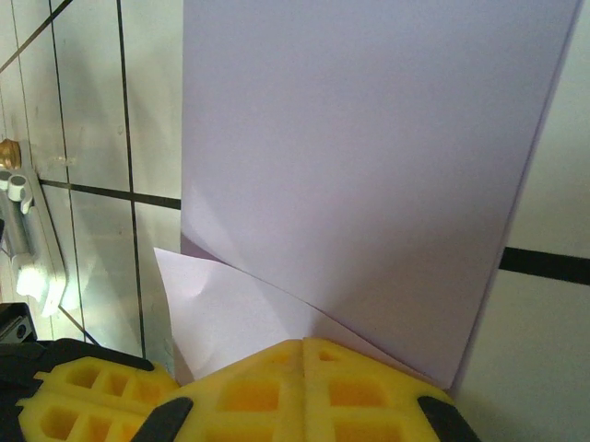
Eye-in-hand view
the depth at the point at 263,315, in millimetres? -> Approximately 108 millimetres
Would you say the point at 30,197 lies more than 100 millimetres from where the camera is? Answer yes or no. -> Yes
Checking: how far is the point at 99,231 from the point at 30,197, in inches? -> Approximately 4.6 inches
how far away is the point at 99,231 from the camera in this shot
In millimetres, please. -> Approximately 202 millimetres
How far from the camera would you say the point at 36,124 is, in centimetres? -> Approximately 27.3 centimetres
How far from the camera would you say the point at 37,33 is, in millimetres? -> Approximately 242 millimetres
